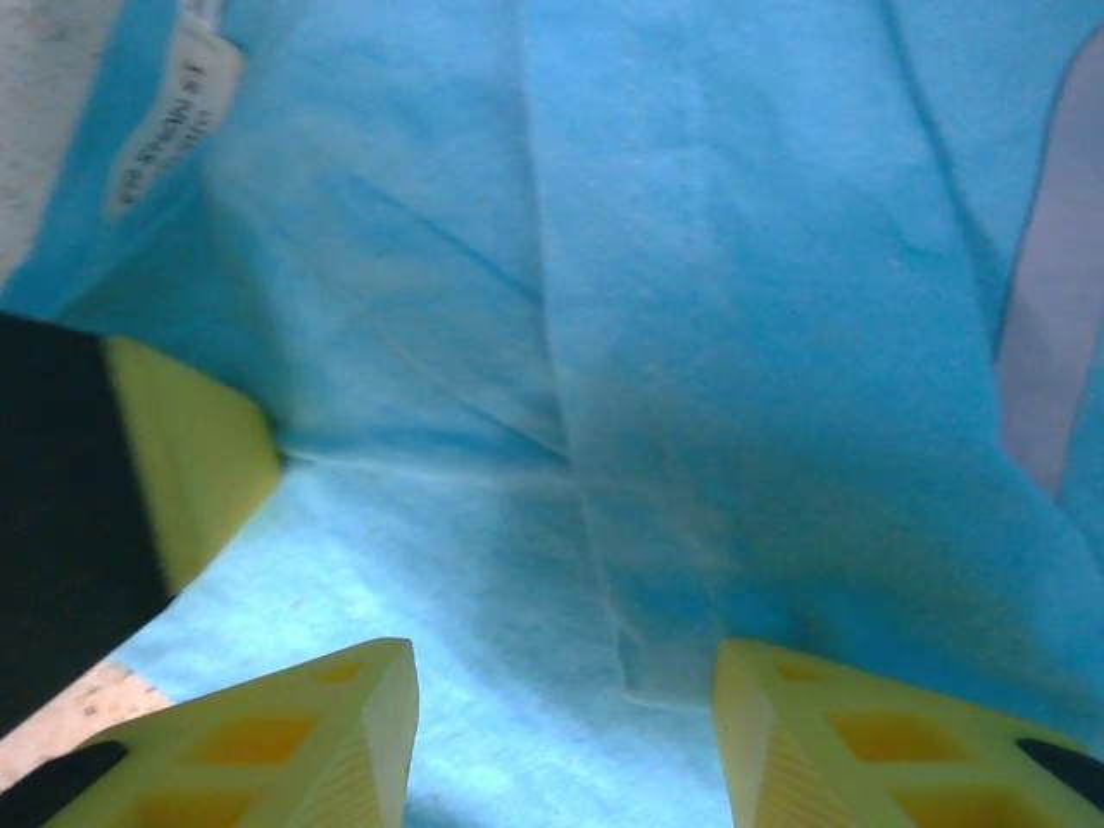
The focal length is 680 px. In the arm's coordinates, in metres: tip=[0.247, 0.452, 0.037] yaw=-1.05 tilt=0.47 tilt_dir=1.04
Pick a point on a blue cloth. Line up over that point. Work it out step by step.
Blue cloth: pixel (604, 297)
Where the gripper would land: (591, 625)
Error right in the picture ≈ 0.003 m
Error up in the picture ≈ 0.053 m
Picture right, in the arm's axes = (cos(yaw), sin(yaw)) = (cos(-1.05), sin(-1.05)) = (0.498, -0.867)
Picture up, in the arm's axes = (-sin(yaw), cos(yaw)) = (0.867, 0.498)
Move = error right × picture right + error up × picture up = 0.003 × (0.498, -0.867) + 0.053 × (0.867, 0.498) = (0.047, 0.024) m
Goal = tip + move = (0.247, 0.452) + (0.047, 0.024) = (0.294, 0.476) m
Distance to move = √(0.047² + 0.024²) = 0.053 m
Lined up to begin with (within 0.02 m)? 0.053 ≥ 0.02, so no
